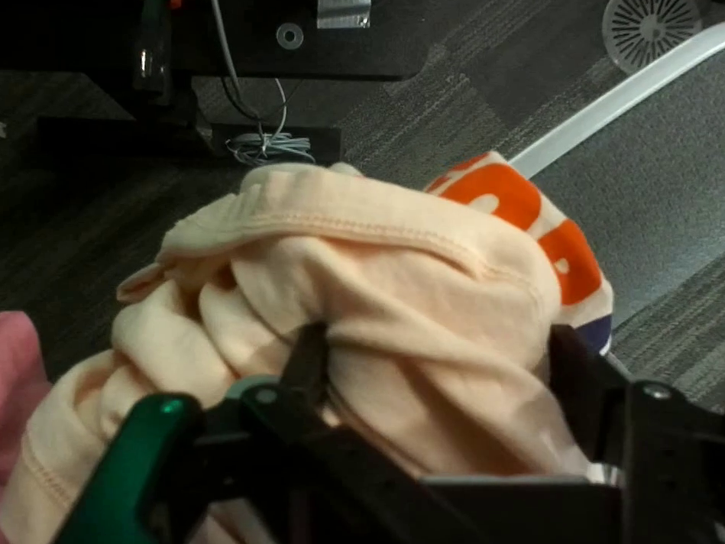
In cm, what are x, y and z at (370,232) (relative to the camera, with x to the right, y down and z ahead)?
(0.2, -1.0, 13.8)

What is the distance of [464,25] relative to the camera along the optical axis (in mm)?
1273

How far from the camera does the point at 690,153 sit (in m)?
0.186

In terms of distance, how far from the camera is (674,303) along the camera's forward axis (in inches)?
53.01

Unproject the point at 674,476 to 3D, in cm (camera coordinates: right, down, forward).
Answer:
(4.9, 3.2, 9.1)

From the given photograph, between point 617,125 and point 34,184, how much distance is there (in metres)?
1.254

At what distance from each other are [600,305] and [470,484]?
0.313ft

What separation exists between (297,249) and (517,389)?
2.50 inches

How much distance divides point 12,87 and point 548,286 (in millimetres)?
1323

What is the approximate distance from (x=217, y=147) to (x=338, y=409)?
1.082 m

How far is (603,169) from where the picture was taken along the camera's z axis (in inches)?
7.13

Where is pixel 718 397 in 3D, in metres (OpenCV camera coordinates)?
(0.837, 0.297, 1.368)

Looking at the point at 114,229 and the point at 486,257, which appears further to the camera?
the point at 114,229

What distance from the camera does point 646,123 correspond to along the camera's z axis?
183mm

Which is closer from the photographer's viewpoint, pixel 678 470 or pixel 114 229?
pixel 678 470

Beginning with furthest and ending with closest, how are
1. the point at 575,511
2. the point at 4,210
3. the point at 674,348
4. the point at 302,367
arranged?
the point at 674,348, the point at 4,210, the point at 302,367, the point at 575,511

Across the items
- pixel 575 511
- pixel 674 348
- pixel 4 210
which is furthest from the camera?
pixel 674 348

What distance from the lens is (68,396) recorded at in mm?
151

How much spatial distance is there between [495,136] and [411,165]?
0.667ft

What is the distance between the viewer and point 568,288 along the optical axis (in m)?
0.166

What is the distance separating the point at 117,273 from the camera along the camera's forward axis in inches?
46.72

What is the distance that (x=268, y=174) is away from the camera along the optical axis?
0.154 m

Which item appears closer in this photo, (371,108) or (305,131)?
(305,131)
